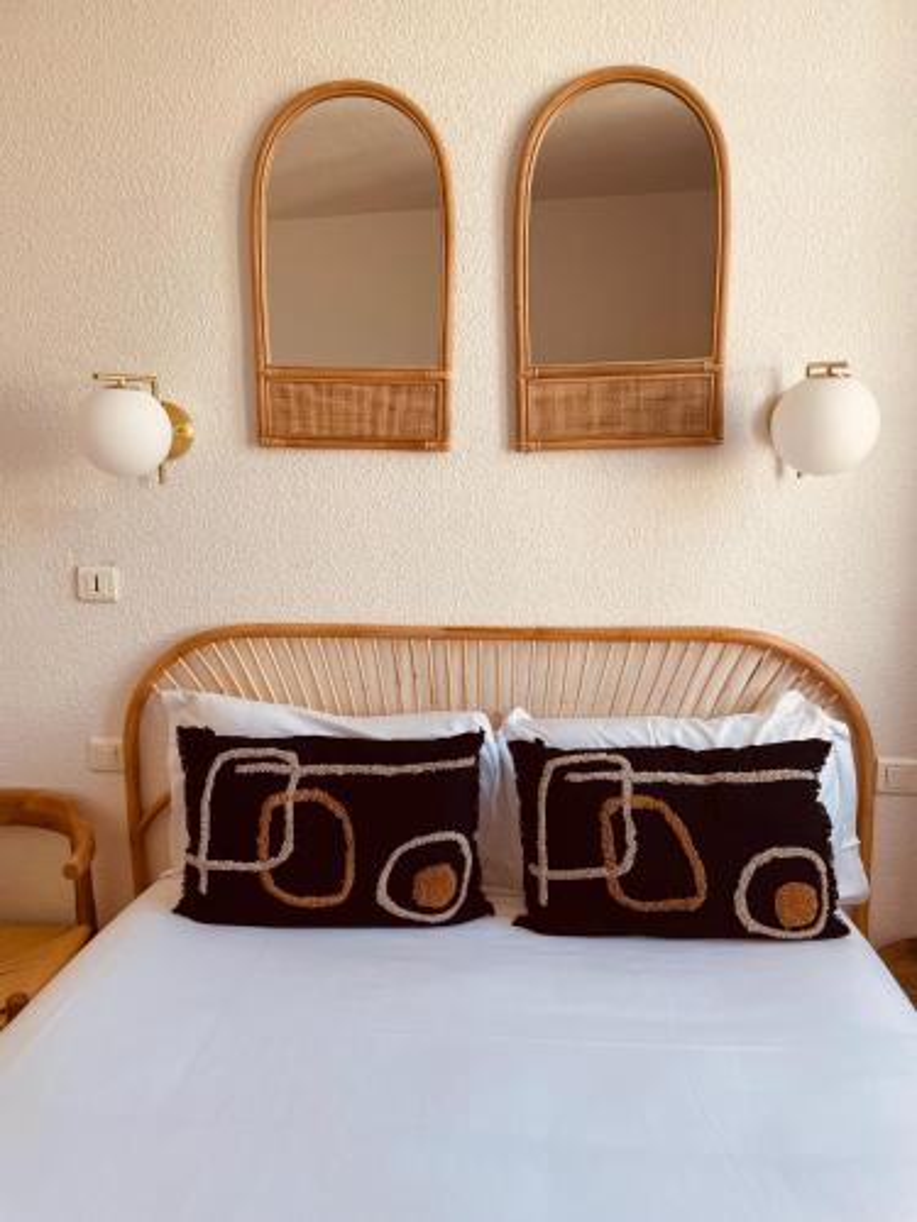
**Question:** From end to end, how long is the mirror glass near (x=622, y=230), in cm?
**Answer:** 52.0 cm

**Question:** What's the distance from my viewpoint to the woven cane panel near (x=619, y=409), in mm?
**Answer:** 2007 mm

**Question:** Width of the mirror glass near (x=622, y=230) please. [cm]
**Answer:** 34.7 cm

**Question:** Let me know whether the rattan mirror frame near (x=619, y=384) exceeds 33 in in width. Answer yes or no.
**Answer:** No

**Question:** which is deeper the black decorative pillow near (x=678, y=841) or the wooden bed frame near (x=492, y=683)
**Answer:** The wooden bed frame

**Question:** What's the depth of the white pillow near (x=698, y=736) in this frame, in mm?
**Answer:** 1957 mm

